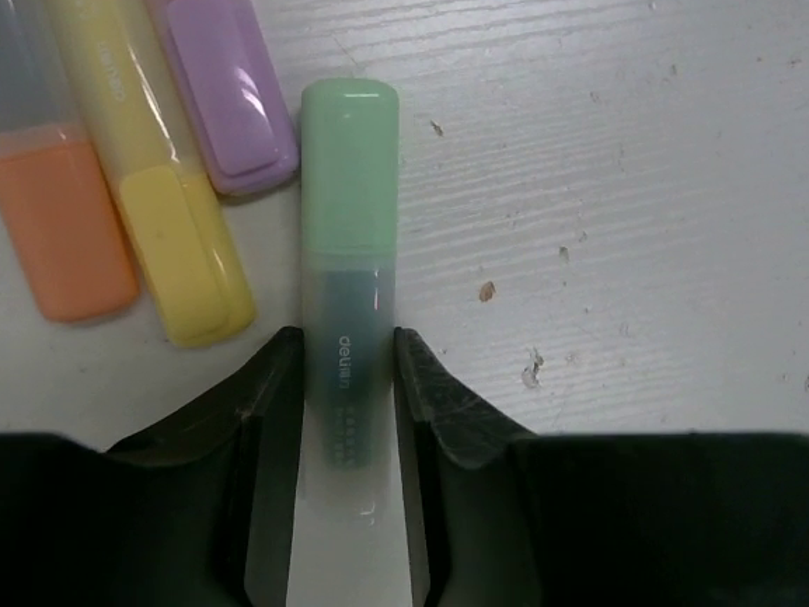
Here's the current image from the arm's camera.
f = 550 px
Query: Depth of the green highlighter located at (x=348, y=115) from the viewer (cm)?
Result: About 12.9 centimetres.
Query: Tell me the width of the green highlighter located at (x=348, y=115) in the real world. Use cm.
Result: About 2.3 centimetres.
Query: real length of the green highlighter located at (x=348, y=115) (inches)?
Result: About 3.9 inches.
